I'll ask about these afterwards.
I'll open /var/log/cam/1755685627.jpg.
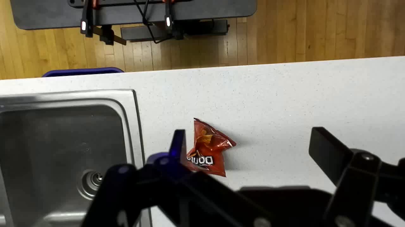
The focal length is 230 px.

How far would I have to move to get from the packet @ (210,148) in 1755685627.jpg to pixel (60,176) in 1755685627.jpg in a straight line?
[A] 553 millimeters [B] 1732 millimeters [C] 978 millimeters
A
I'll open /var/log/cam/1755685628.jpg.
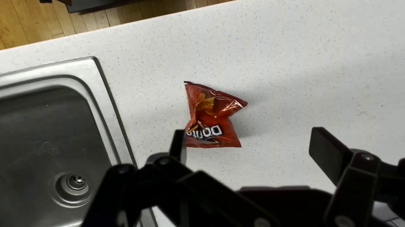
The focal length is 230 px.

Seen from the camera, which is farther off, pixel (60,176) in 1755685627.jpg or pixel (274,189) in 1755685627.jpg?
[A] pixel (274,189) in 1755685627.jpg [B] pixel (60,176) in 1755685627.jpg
B
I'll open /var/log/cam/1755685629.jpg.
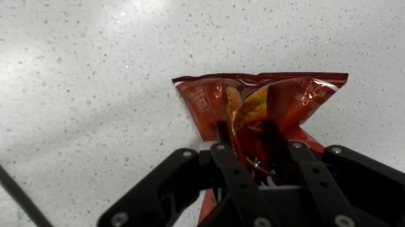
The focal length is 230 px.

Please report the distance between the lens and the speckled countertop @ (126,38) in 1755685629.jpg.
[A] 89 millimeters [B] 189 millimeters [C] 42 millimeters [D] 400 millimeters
B
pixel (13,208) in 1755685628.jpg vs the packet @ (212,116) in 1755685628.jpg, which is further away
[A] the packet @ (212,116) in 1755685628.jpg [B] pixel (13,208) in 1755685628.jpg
B
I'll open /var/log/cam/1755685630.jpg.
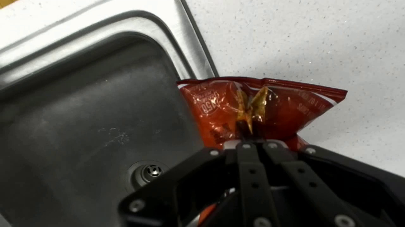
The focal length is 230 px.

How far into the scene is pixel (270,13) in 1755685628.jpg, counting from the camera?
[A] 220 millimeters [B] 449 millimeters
B
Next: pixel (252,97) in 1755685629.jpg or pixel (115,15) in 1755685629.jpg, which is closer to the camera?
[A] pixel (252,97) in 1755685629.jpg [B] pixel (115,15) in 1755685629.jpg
A
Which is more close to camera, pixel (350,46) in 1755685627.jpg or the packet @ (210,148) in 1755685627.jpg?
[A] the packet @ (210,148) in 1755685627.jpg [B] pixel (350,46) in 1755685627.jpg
A
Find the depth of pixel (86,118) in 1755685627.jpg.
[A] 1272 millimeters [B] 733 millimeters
B
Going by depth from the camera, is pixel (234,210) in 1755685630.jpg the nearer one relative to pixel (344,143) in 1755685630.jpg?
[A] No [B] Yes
B
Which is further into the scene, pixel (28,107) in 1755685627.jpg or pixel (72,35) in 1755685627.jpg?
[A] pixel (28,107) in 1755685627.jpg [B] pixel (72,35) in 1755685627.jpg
B
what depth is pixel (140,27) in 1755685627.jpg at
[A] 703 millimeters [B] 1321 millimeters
B
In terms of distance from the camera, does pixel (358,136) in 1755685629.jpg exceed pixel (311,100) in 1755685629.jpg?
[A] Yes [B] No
A
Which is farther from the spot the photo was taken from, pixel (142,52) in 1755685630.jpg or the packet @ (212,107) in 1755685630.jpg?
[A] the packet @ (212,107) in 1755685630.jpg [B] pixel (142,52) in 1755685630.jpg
B
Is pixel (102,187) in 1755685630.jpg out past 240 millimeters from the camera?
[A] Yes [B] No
A
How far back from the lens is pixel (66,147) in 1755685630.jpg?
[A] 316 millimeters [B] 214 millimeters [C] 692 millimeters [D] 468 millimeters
D
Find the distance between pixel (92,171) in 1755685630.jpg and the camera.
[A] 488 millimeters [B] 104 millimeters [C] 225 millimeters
A
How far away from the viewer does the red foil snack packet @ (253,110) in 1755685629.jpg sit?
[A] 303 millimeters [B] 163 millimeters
B
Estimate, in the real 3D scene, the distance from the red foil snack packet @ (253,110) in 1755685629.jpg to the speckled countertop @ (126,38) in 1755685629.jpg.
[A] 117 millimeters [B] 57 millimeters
A
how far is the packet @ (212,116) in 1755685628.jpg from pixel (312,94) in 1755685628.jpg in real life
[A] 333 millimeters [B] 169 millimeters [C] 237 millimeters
C
